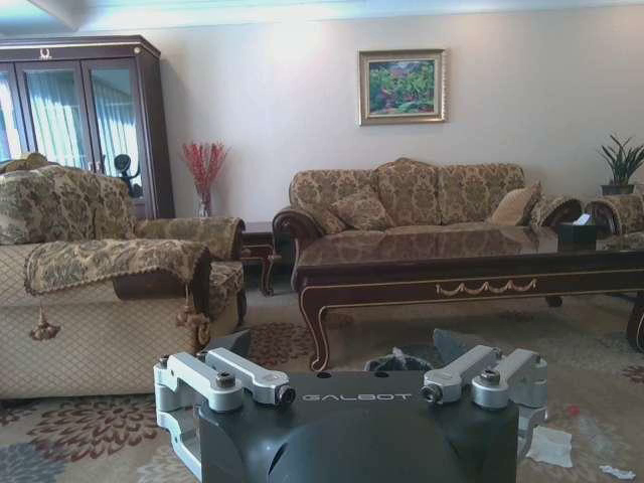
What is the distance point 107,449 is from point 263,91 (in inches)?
123.02

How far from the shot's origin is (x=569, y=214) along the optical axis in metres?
2.866

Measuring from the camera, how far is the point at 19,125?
3.219 m

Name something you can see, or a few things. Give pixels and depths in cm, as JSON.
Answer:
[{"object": "napkin", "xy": [552, 446], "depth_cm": 122.6}, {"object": "table", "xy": [473, 274], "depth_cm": 176.6}]

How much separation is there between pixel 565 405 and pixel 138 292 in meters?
1.631

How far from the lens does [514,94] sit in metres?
3.650

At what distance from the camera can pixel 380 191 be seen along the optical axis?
3498mm

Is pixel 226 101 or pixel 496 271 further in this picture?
pixel 226 101

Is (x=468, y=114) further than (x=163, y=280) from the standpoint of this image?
Yes

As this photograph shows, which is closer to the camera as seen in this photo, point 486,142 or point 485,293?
point 485,293

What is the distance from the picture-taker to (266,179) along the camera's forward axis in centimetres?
375.0

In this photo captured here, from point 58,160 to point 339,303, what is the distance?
287.5cm

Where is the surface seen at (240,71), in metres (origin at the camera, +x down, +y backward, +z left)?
(-1.598, -3.597, 0.751)

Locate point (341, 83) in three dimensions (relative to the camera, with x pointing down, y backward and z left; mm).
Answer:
(-1505, -3624, -167)

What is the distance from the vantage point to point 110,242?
1.485 meters

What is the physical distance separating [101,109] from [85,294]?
249.2 cm

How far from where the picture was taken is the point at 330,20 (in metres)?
3.537

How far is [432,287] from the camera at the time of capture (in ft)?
5.830
